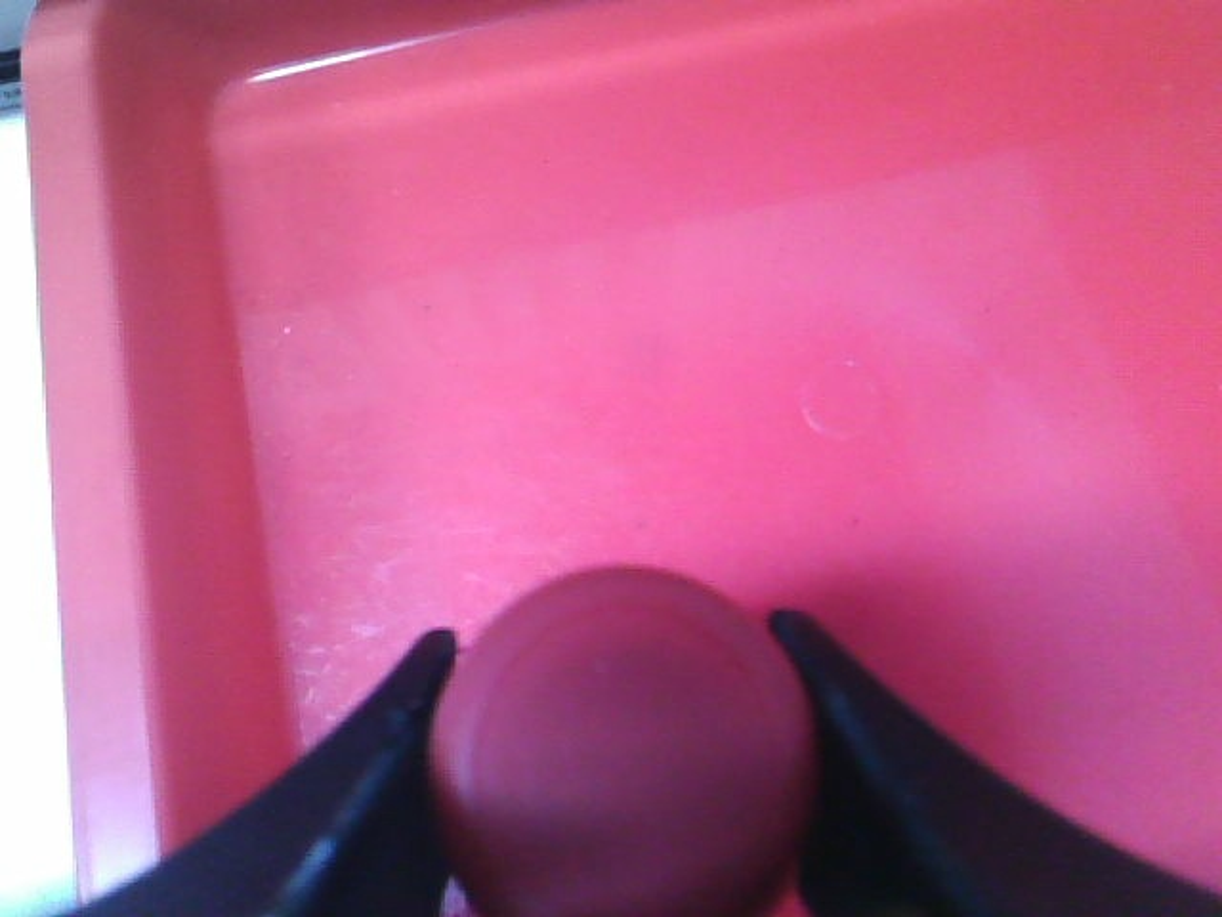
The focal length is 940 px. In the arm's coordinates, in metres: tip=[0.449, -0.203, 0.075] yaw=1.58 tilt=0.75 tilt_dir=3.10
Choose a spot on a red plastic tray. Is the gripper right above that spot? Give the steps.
Red plastic tray: pixel (812, 304)
Going straight down, the gripper lands at: (629, 694)
Gap right in the picture: about 0.042 m
Gap up in the picture: about 0.082 m
Picture right, in the arm's axes = (cos(yaw), sin(yaw)) = (cos(1.58), sin(1.58)) = (-0.009, 1.000)
Picture up, in the arm's axes = (-sin(yaw), cos(yaw)) = (-1.000, -0.009)
Move = gap right * picture right + gap up * picture up = 0.042 * (-0.009, 1.000) + 0.082 * (-1.000, -0.009) = (-0.082, 0.041) m
Goal = tip + move = (0.449, -0.203) + (-0.082, 0.041) = (0.367, -0.162) m
Distance to move = sqrt((-0.082)^2 + 0.041^2) = 0.092 m
Lined up (within 0.02 m)? 0.092 >= 0.02, so no
